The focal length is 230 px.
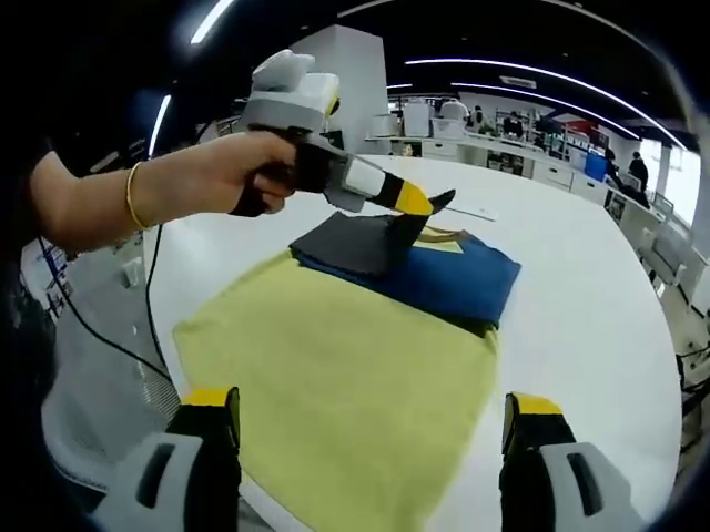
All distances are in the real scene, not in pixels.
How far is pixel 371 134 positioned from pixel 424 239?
9.176 ft

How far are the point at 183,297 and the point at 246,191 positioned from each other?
0.982ft

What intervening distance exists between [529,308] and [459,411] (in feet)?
0.542

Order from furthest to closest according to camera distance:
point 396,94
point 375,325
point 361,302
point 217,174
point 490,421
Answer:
point 396,94
point 361,302
point 375,325
point 490,421
point 217,174

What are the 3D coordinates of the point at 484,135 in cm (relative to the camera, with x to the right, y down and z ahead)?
(246.2, -314.2, 374.9)

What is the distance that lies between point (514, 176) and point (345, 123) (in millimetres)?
2381

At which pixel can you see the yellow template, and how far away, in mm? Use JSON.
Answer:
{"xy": [344, 388], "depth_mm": 194}

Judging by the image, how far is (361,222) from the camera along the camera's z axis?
445 mm

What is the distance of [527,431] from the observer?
0.200 ft

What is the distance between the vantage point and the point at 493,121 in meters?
4.313

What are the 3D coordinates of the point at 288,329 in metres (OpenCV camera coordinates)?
(-0.089, 0.051, 0.253)

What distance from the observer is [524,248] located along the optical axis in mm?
344

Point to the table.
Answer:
[599,277]

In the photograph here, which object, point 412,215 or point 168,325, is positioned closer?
point 412,215

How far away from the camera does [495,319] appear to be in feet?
0.714

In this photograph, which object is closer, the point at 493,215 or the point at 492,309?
the point at 492,309

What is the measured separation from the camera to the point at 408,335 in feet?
0.769

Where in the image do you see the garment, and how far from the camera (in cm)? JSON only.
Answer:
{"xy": [416, 266], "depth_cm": 31.7}

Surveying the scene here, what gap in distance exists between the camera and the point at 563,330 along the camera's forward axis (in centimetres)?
20.5

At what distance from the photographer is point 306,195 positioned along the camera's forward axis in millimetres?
646
